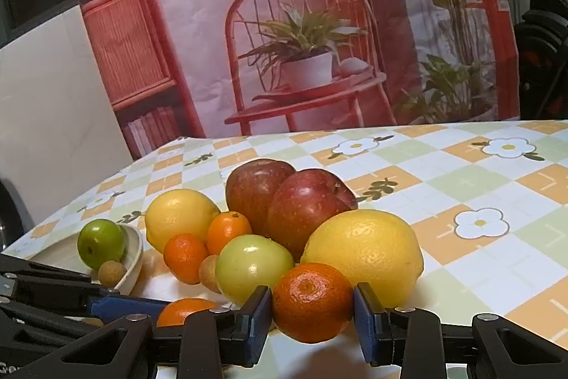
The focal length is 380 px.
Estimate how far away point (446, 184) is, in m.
0.309
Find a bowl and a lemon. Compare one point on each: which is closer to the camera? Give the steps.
Bowl: pixel (62, 253), depth ~ 33.9 cm
Lemon: pixel (373, 246), depth ~ 17.9 cm
Comparison: 17.9 < 33.9
Closer to the camera: lemon
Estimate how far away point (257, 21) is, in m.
0.884
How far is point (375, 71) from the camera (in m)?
1.015
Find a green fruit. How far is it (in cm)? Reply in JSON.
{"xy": [102, 239], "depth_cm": 29.5}
